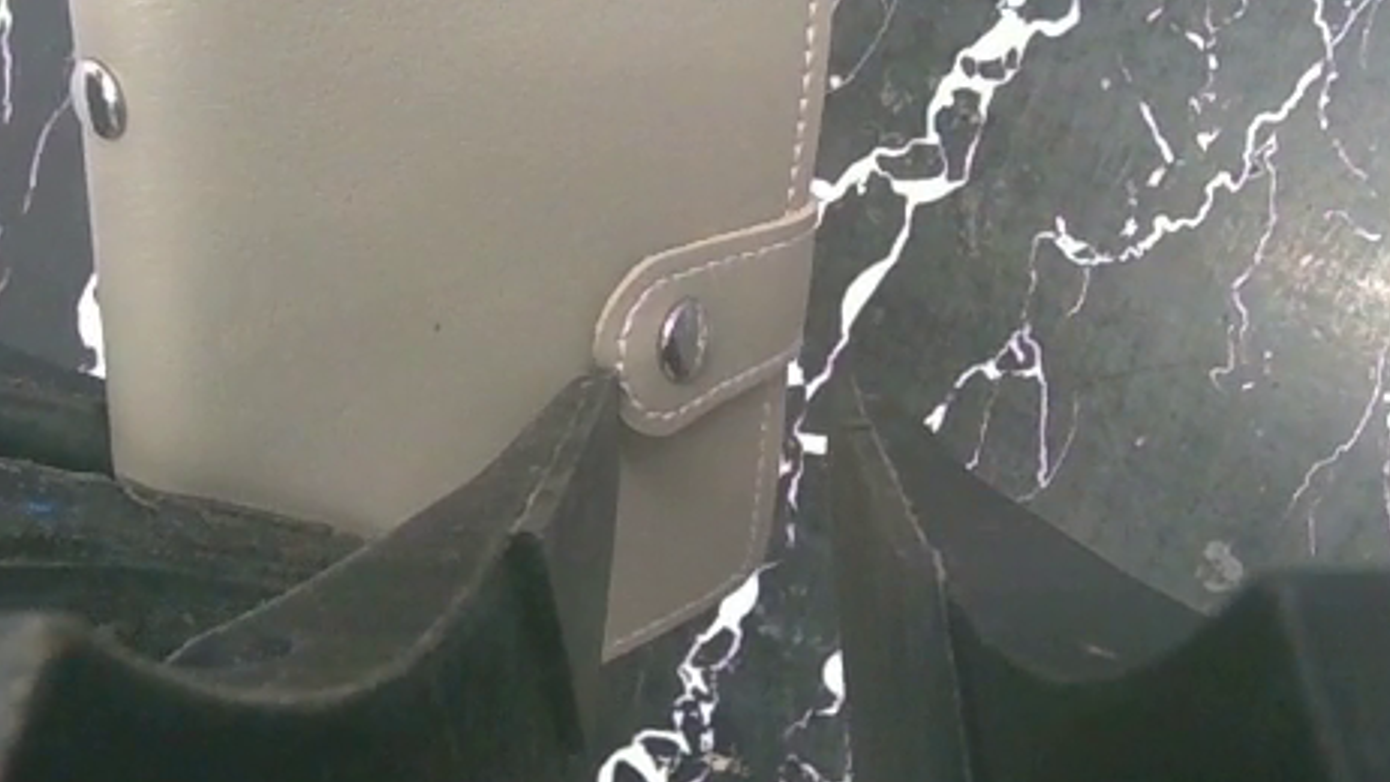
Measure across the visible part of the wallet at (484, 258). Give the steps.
Actual size ≈ 7.9 cm
Endpoints: (94, 258), (810, 258)
Size in pixels = 810 − 94 = 716 px
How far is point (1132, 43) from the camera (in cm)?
34.1
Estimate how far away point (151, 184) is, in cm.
11.0
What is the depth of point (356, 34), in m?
0.113
